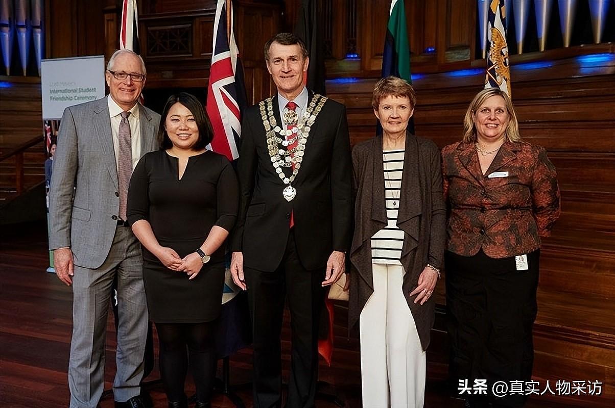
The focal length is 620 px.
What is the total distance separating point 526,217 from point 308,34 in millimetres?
1346

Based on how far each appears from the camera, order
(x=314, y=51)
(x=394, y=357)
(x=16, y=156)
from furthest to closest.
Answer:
(x=16, y=156)
(x=314, y=51)
(x=394, y=357)

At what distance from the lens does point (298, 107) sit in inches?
98.8

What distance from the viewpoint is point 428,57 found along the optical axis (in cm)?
588

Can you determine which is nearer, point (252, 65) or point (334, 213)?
point (334, 213)

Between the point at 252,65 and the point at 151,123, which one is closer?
the point at 151,123

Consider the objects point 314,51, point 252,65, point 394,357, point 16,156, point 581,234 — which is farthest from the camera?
point 16,156

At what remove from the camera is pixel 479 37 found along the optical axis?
5520mm

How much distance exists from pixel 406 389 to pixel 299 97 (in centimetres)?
125

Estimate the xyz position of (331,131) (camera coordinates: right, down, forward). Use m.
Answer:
(0.09, -0.29, 2.46)

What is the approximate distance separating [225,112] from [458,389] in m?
1.66

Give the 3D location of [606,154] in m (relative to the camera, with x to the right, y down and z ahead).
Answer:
(2.23, -0.37, 4.58)

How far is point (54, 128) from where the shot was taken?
5.71 metres

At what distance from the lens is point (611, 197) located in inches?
168

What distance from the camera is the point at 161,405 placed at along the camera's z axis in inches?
114

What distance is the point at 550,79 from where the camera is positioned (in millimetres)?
5016

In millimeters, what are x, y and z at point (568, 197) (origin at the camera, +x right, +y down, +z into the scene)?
(1890, -46, 4465)

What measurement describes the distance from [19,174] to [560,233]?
20.7 ft

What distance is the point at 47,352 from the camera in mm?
3658

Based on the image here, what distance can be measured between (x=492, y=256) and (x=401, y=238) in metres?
0.40

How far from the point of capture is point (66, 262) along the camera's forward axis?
2553 mm

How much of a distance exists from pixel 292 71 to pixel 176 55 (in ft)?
14.1

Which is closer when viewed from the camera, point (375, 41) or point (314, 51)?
point (314, 51)
